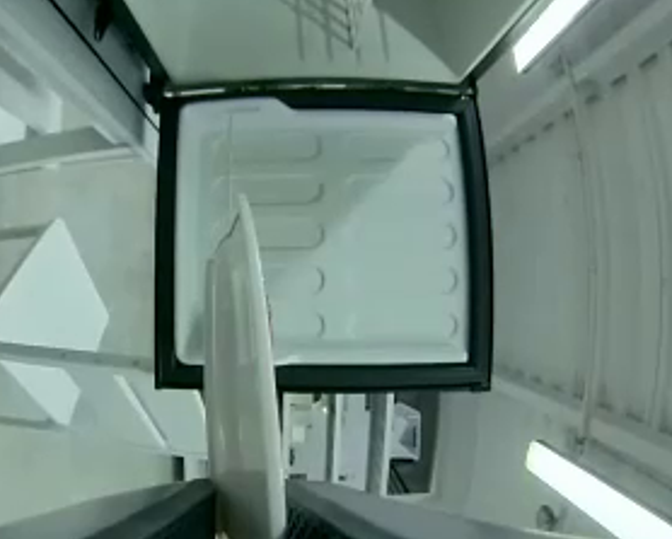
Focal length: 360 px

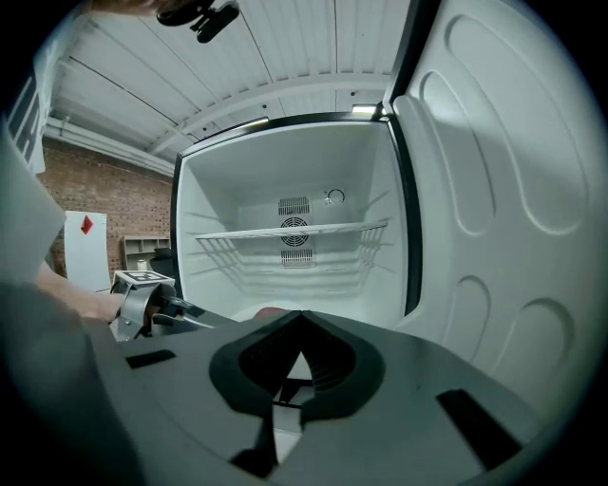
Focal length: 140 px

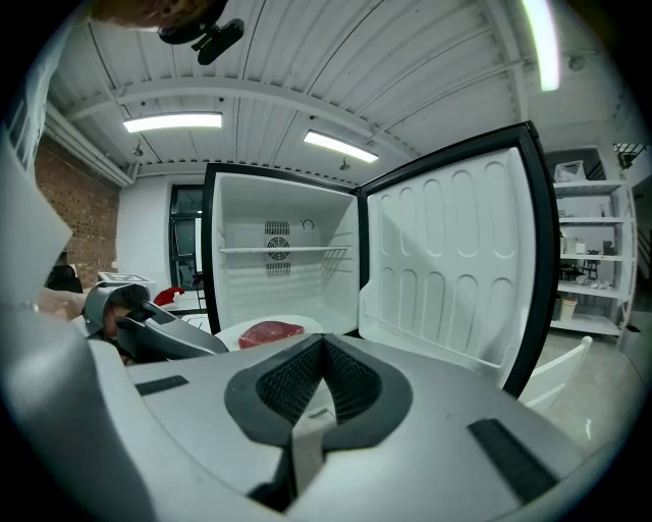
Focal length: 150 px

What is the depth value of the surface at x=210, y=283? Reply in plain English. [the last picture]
Roughly 26.2 centimetres.

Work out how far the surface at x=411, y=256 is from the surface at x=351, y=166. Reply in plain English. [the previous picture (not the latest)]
About 23.0 centimetres.

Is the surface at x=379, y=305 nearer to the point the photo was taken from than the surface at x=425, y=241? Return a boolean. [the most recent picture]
False

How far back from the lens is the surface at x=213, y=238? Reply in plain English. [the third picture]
Estimated at 26.4 centimetres.

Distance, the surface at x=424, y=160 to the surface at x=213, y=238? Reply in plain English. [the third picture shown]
That's roughly 44.6 centimetres.

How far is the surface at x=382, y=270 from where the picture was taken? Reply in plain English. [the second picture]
Maybe 23.6 centimetres.

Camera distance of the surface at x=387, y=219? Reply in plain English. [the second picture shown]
20.9 centimetres, roughly.

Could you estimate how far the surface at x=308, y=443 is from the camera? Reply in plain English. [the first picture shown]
Close to 312.2 centimetres.

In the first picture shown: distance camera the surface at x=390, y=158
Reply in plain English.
That's 50.7 centimetres.

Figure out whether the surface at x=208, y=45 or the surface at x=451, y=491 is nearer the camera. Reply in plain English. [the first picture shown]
It looks like the surface at x=208, y=45 is nearer.

